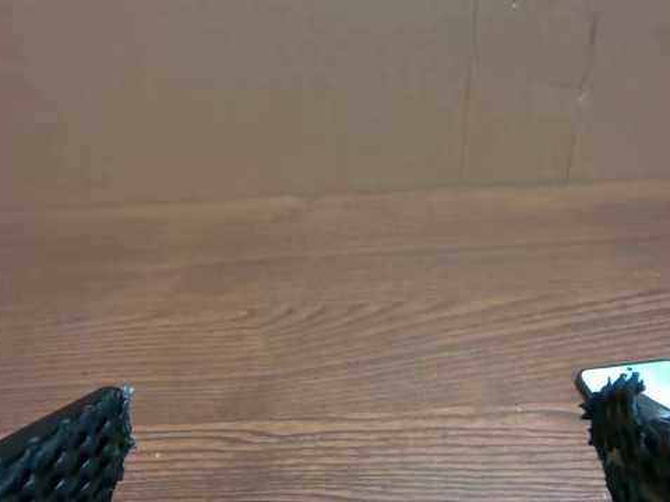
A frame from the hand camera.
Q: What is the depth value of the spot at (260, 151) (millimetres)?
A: 591
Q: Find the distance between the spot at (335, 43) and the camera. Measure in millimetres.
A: 531
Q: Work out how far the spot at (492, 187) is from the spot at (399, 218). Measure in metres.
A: 0.154
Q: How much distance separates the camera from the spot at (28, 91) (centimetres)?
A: 55.7
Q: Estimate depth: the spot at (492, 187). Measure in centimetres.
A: 60.5
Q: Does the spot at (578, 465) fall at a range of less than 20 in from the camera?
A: yes
